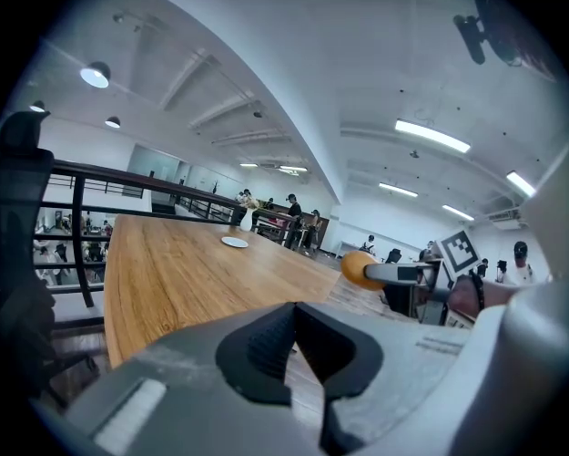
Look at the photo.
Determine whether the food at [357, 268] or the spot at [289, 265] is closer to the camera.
The food at [357, 268], by the look of it.
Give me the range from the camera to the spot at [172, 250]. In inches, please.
It's 17.0in away.
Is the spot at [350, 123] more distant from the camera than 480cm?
Nope.
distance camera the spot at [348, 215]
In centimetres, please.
About 487.5cm from the camera.
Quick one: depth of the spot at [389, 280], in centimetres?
16.6cm from the camera.
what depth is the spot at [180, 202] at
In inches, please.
209.5in from the camera.
